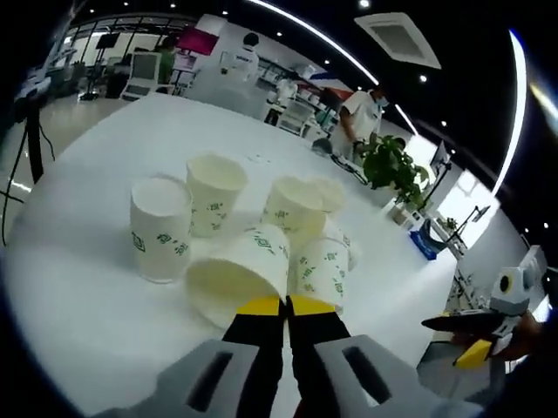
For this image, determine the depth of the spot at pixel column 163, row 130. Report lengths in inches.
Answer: Somewhere near 14.9in.
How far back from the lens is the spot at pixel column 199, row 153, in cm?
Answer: About 36.8cm.
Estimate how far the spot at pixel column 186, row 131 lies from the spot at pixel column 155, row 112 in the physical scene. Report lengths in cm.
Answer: I'd say 19.4cm.
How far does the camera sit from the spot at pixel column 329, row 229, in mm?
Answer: I'd say 242mm.
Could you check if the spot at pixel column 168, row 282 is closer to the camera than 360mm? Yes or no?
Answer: yes
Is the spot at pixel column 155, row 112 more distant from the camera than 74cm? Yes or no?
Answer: no
